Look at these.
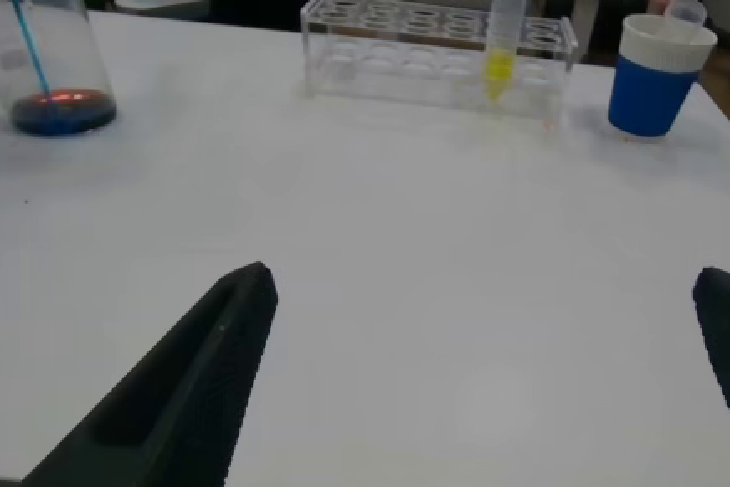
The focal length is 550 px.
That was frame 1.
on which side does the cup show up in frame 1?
right

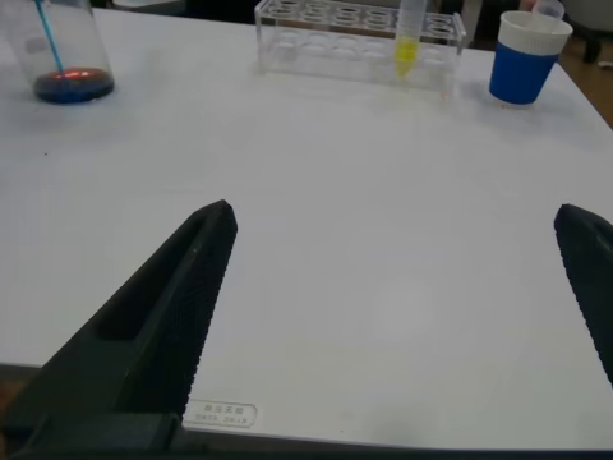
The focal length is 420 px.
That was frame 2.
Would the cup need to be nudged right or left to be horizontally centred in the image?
left

